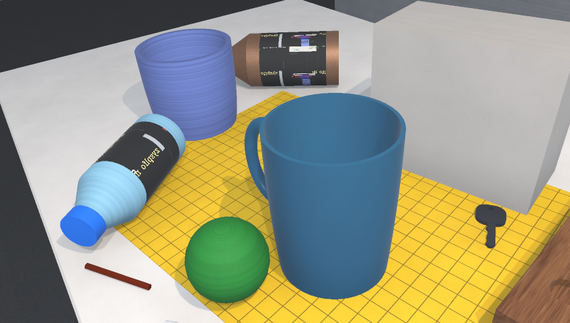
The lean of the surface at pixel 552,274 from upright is 90°.
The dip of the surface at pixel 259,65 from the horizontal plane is 80°.
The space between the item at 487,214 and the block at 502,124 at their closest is 0.6cm.
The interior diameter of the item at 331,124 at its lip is 8.3cm.
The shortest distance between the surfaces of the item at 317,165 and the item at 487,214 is 7.3cm.
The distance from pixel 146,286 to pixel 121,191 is 7.9cm.
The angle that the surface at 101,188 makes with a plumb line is 56°.
